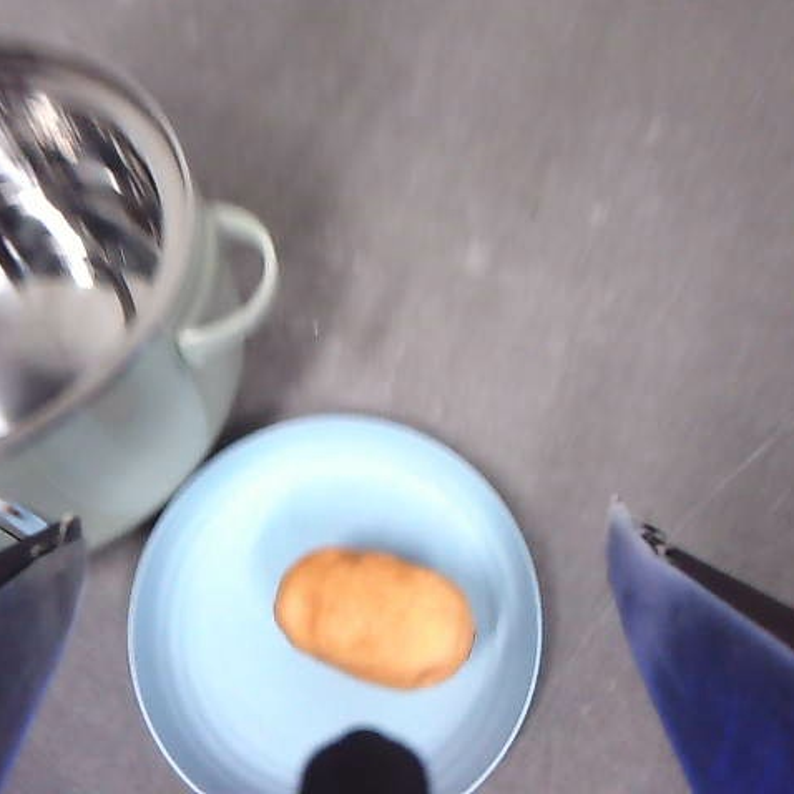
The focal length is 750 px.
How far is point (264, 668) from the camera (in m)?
0.37
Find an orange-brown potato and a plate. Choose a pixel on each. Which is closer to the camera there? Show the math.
Orange-brown potato: pixel (377, 615), depth ≈ 33.1 cm
Plate: pixel (236, 706), depth ≈ 36.5 cm
Compare the depths: 33.1 < 36.5
Answer: orange-brown potato
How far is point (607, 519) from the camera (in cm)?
40.4
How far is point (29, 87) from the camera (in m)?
0.36
